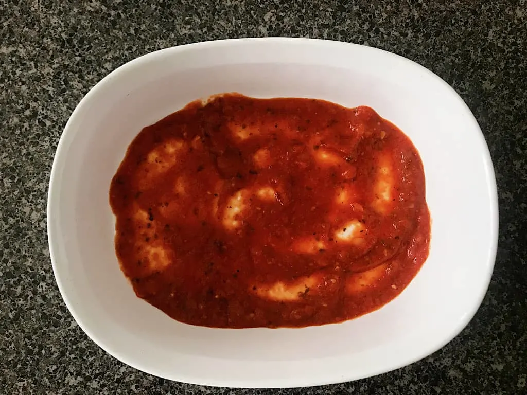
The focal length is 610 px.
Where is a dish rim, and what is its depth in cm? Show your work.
Position in the image: (214, 43)
Edge pixels: (49, 185), (495, 236)
Size in the image = sqrt((495 - 49)**2 + (236 - 185)**2) = 449 px
Actual size ~ 27.9 cm
Depth = focal length * actual size / size in the image = 610 * 27.9 / 449 = 37.9 cm
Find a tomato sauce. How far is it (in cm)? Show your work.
Position in the image: (270, 212)
Edge pixels: (115, 215), (425, 210)
Size in the image = sqrt((425 - 115)**2 + (215 - 210)**2) = 310 px
Actual size ~ 21.8 cm
Depth = focal length * actual size / size in the image = 610 * 21.8 / 310 = 42.9 cm
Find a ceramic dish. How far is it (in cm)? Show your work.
Position in the image: (275, 347)
Edge pixels: (47, 215), (496, 212)
Size in the image = sqrt((496 - 47)**2 + (215 - 212)**2) = 449 px
Actual size ~ 29.2 cm
Depth = focal length * actual size / size in the image = 610 * 29.2 / 449 = 39.7 cm
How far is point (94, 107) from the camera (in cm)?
38.9
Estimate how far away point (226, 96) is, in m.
0.428
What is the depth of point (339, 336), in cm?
41.2
